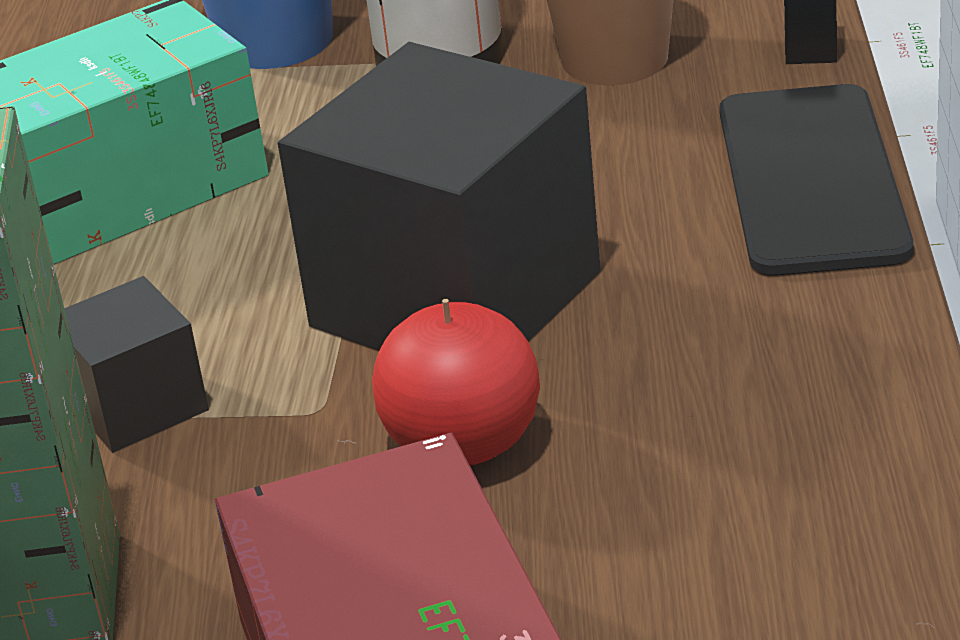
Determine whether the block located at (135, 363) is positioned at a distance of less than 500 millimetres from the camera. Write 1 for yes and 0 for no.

0

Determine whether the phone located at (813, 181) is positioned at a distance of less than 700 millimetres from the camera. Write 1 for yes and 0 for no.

0

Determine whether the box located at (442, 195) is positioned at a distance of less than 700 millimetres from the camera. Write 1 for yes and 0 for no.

0

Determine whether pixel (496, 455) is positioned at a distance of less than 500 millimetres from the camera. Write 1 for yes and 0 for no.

0

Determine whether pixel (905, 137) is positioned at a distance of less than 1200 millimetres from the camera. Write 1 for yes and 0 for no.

0

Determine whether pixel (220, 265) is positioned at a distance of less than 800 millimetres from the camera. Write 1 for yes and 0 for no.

0

